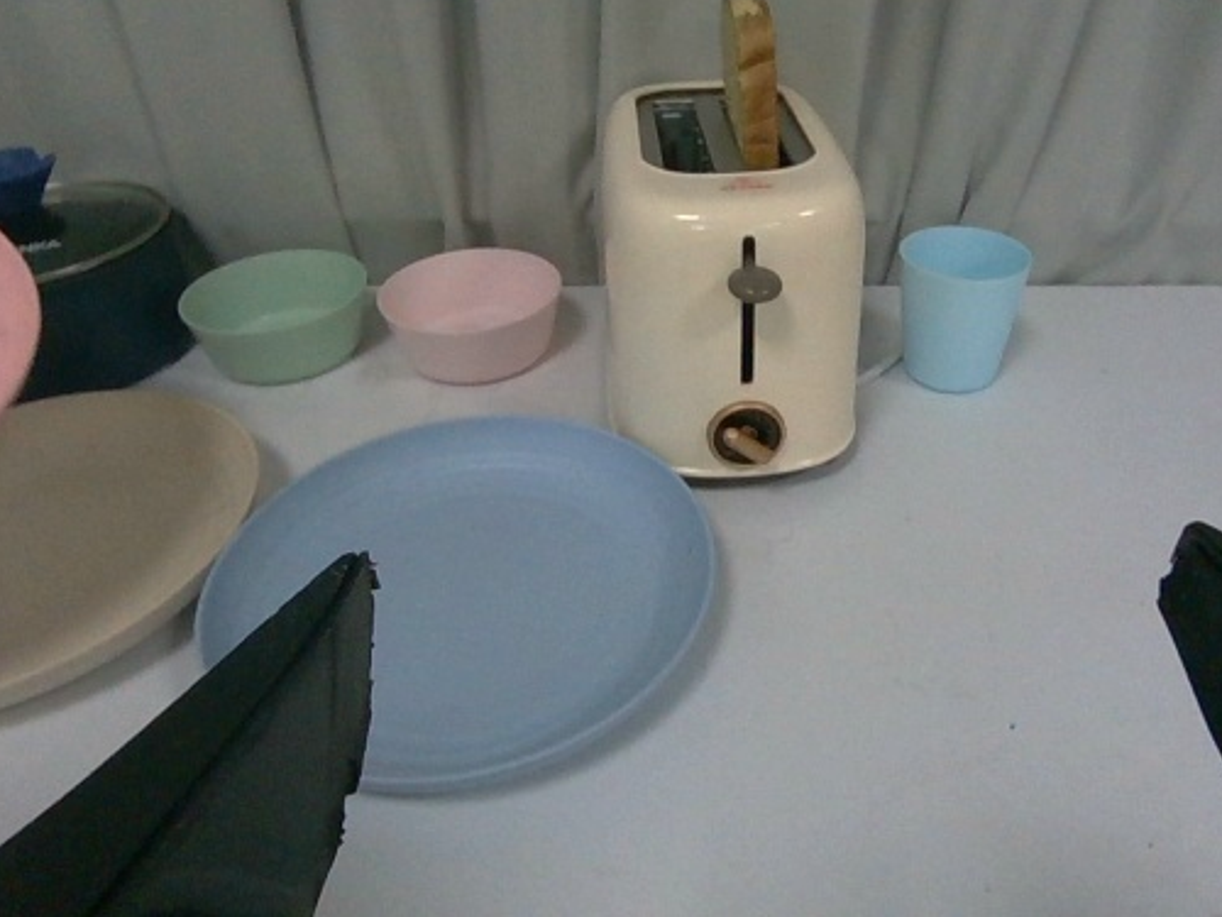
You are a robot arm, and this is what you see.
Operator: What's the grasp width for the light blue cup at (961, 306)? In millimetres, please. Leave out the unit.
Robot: 65
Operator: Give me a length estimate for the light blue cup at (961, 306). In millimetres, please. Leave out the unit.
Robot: 103
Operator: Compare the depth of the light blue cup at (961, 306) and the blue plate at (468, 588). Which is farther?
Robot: light blue cup
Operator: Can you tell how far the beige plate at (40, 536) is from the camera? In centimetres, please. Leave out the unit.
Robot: 49.1
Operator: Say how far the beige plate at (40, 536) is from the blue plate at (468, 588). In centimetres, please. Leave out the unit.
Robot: 22.9
